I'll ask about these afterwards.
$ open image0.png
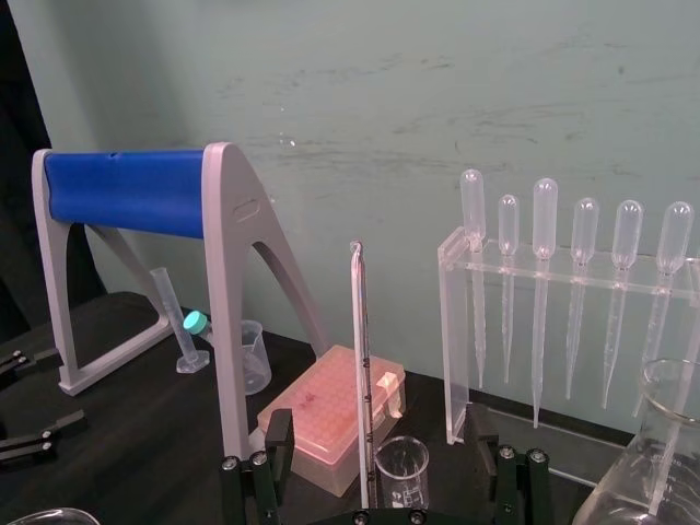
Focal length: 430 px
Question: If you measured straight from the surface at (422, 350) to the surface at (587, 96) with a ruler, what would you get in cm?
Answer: 48.9 centimeters

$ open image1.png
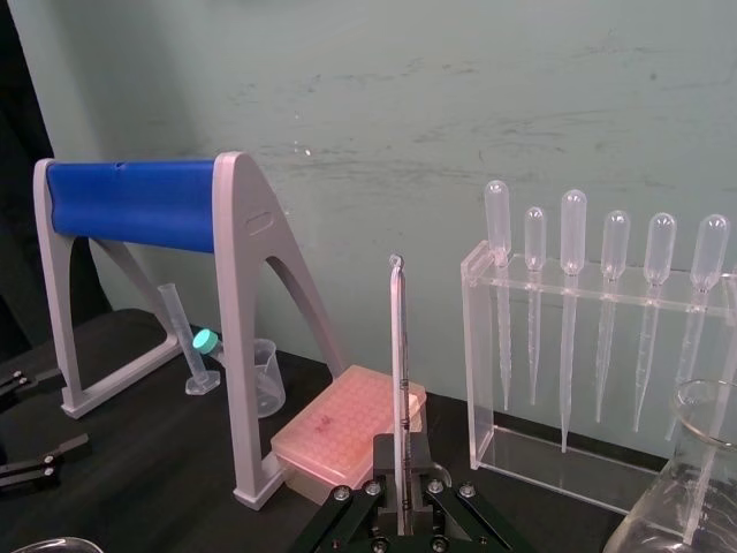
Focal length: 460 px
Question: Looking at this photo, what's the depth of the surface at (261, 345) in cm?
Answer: 48.6 centimeters

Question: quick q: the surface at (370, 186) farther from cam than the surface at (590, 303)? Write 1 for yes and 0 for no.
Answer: 1

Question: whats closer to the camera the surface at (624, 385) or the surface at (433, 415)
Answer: the surface at (433, 415)

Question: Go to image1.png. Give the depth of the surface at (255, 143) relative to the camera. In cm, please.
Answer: 82.0 centimeters

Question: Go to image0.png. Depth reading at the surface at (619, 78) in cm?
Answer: 46.6 centimeters

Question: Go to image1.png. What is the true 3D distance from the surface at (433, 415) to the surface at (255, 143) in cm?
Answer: 60.3 centimeters

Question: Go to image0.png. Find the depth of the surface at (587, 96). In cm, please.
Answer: 48.9 centimeters

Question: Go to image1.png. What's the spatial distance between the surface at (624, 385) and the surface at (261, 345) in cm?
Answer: 48.2 centimeters

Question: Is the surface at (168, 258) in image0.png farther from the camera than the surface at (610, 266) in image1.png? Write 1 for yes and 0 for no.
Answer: 1

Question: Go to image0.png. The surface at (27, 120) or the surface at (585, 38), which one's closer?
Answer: the surface at (585, 38)

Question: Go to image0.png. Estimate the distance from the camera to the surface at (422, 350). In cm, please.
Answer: 80.2 centimeters

